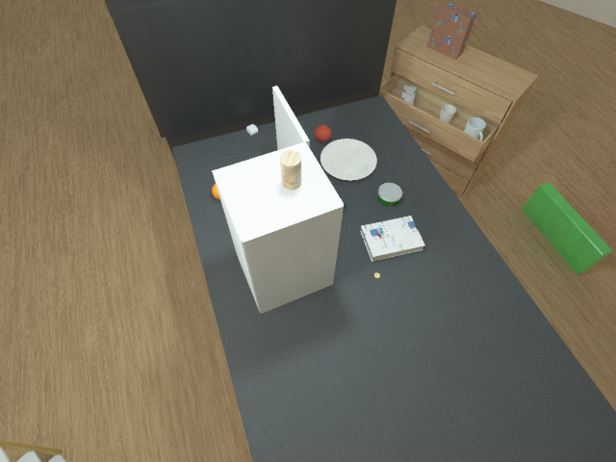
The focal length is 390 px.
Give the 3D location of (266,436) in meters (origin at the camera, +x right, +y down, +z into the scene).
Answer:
(-0.103, 0.505, 0.962)

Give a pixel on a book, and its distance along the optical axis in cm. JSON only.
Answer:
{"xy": [392, 238], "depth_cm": 124.3}

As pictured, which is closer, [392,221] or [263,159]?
[263,159]

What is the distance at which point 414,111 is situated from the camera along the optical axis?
6.175ft

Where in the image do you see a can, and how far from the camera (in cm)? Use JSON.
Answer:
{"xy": [389, 194], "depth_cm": 133.1}

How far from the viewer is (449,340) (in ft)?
3.592

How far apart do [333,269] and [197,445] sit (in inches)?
39.60

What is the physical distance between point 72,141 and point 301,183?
7.257ft

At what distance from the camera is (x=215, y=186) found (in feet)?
4.336

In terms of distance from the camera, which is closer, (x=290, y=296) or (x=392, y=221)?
(x=290, y=296)

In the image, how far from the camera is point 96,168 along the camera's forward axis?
2346 mm

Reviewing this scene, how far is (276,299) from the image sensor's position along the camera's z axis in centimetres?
110.2

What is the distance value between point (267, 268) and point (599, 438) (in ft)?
3.009

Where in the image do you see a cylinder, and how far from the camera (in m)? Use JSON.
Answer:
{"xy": [291, 169], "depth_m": 0.821}

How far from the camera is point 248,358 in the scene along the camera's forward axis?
3.492 feet

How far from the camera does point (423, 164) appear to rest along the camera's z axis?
57.33 inches

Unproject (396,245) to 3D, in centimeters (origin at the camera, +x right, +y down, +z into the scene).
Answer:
(27.6, 4.7, 122.7)

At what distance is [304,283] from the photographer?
1.093 m

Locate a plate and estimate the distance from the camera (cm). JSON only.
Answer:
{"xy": [348, 159], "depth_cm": 146.2}

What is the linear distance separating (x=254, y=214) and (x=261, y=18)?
775mm

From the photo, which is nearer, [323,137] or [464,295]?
[464,295]
